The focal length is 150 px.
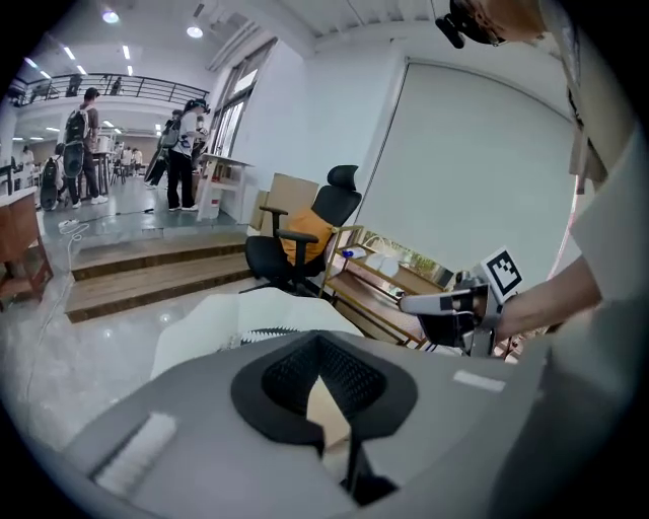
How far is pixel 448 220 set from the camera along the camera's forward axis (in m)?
0.95

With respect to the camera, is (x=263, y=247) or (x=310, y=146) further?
(x=310, y=146)

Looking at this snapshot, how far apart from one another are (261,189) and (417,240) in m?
1.85

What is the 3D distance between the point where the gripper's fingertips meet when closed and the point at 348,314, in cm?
126.1

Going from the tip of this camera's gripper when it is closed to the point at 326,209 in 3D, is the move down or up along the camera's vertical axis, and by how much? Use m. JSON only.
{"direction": "up", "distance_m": 0.426}

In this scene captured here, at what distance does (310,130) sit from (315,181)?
1.892 feet

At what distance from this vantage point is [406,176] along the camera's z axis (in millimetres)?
1078

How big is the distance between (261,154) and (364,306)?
7.070ft

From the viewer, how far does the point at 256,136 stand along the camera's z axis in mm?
1767

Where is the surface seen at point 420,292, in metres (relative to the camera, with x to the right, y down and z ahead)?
(0.474, 0.170, 0.661)

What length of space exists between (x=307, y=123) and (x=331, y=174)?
76.9cm

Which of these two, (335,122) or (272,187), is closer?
(335,122)

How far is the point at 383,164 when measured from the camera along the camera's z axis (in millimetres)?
1157

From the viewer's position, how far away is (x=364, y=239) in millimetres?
1442

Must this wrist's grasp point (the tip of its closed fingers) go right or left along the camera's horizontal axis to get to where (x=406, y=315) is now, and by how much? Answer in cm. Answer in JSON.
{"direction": "right", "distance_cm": 50.8}

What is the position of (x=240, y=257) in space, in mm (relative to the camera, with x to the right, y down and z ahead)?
(-859, 5, 1500)

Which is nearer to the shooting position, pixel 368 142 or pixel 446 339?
pixel 446 339

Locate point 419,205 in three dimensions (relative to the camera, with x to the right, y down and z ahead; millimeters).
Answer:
(766, -415, 1064)

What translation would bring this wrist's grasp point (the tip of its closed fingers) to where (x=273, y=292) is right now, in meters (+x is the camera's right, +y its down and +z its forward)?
(-0.248, 0.117, 0.607)

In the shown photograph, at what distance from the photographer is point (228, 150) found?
278.4 centimetres

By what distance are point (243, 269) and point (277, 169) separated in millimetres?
1174

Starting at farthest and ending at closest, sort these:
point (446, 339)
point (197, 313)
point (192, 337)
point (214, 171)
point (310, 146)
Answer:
point (214, 171) → point (310, 146) → point (197, 313) → point (192, 337) → point (446, 339)

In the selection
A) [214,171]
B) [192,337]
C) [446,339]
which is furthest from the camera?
[214,171]

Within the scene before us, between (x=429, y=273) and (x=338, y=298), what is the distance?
3.178ft

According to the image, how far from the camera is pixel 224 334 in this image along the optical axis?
1.761ft

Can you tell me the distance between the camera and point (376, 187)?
1.23 meters

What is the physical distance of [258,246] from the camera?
1.05m
